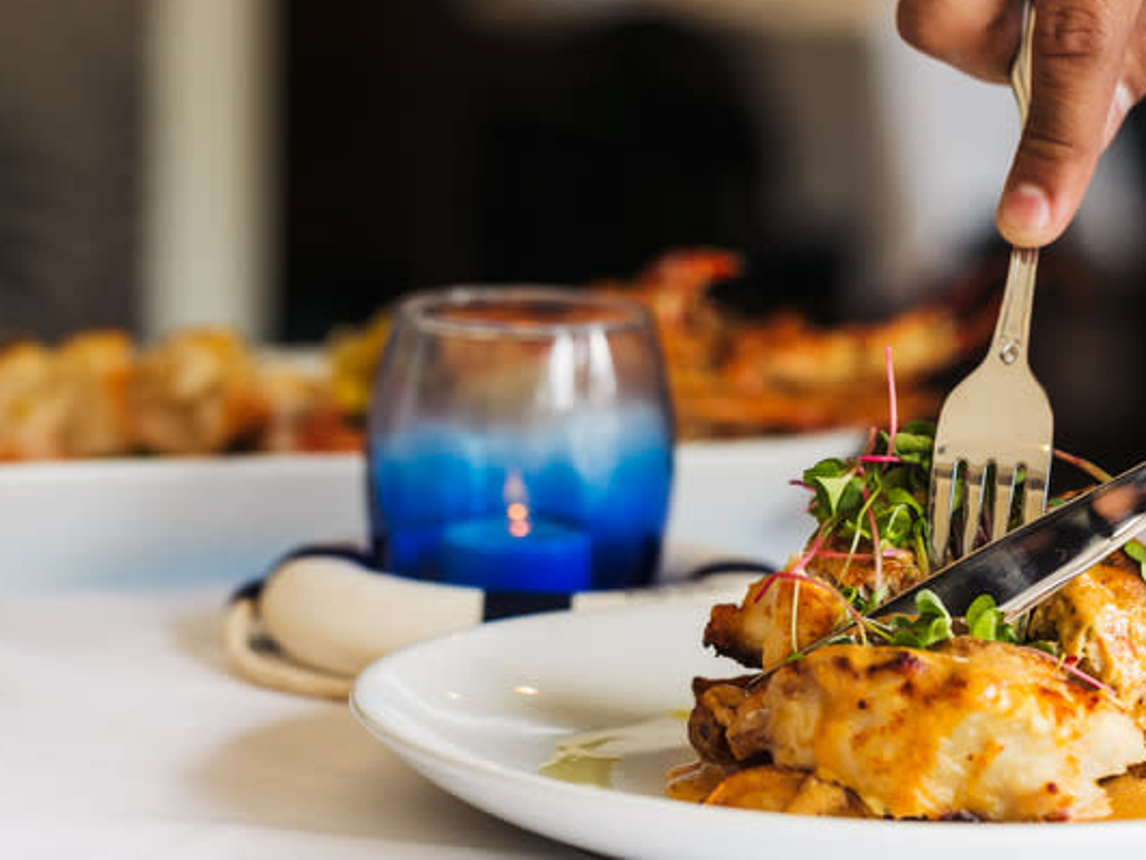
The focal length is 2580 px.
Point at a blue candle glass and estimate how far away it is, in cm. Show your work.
Location: (520, 440)
Endpoints: (470, 287), (569, 593)
Size in the image = √((569 − 470)² + (593 − 287)²) = 322 px
True size ≈ 9.8 cm
Depth = focal length × true size / size in the image = 2580 × 9.8 / 322 = 78.5 cm
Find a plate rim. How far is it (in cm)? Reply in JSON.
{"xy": [1063, 835], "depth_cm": 52.1}
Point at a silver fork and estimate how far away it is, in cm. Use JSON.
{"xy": [994, 406], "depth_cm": 63.2}
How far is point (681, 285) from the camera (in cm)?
117.5
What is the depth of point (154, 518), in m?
0.872
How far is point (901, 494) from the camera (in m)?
0.637
